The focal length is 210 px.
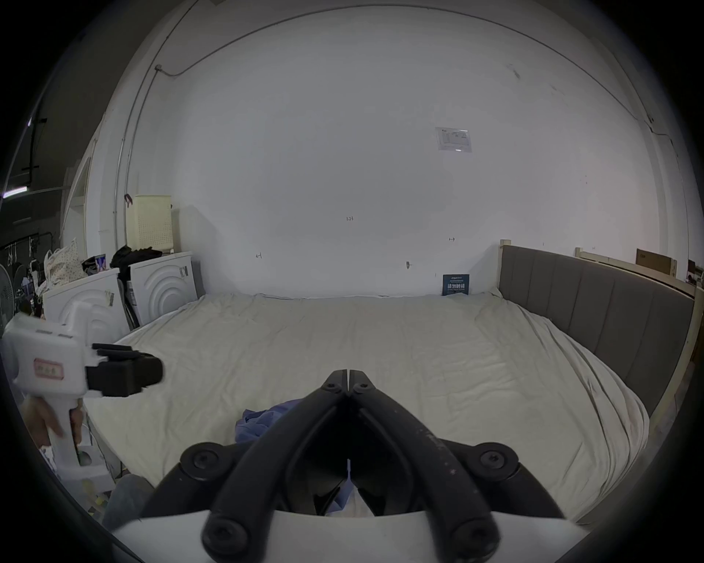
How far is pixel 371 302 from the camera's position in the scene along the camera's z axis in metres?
1.089

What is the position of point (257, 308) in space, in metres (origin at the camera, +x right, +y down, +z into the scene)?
(-0.499, 0.141, 1.028)

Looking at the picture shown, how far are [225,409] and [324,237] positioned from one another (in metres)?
1.052

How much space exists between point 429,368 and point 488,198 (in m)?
1.118

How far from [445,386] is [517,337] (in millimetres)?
384

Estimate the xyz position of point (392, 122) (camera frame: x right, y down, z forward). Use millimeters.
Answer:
(247, -977, 1017)

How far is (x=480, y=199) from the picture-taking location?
41.56 inches

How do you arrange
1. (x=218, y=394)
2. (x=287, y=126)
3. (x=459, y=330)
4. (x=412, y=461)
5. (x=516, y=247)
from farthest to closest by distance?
(x=287, y=126) > (x=516, y=247) > (x=459, y=330) > (x=218, y=394) > (x=412, y=461)

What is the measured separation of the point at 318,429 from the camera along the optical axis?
0.063m

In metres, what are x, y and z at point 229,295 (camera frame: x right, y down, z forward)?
(-0.827, 0.090, 1.247)

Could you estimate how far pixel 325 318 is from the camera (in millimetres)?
906

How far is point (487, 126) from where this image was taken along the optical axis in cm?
91.7

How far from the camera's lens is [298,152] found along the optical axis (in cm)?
113.3

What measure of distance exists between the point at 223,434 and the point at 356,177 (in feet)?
4.230

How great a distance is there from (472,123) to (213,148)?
188.3cm

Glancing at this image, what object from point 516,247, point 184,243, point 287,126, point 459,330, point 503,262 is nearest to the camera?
point 459,330

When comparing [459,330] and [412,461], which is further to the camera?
[459,330]

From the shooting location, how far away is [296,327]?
819 millimetres

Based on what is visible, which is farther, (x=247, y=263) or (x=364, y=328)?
(x=247, y=263)

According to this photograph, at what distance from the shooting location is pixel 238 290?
4.643 ft

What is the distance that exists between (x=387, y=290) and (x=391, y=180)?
663 mm

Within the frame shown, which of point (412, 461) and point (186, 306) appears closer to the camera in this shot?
point (412, 461)

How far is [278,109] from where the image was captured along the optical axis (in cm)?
105.5
